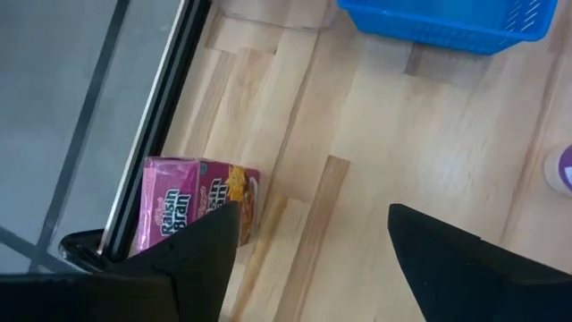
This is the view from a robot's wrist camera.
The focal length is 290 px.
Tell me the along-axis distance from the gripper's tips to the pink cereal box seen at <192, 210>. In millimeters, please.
66
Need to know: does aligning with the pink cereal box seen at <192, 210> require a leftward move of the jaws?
Yes.
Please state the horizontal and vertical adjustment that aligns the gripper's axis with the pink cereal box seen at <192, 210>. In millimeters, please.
left: 72, then down: 36
